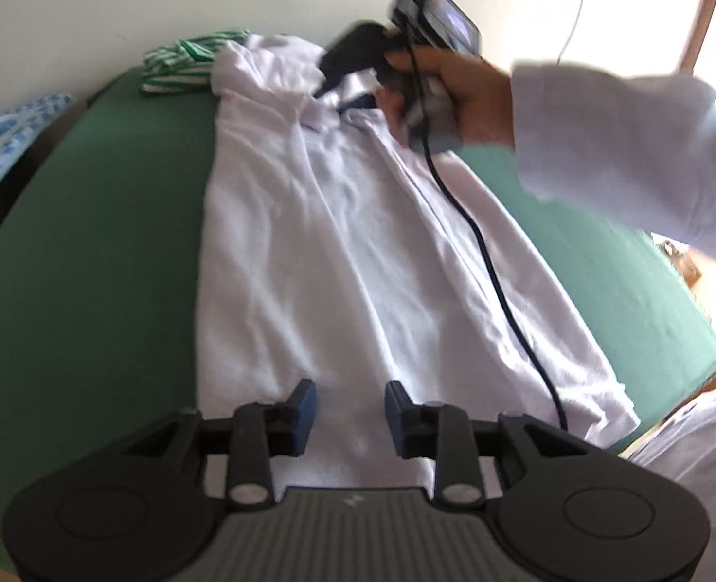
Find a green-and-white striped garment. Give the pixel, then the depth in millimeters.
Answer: x=178, y=63, 417 mm
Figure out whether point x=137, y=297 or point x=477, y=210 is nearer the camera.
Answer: Point x=137, y=297
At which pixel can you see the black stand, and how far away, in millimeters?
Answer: Not in frame
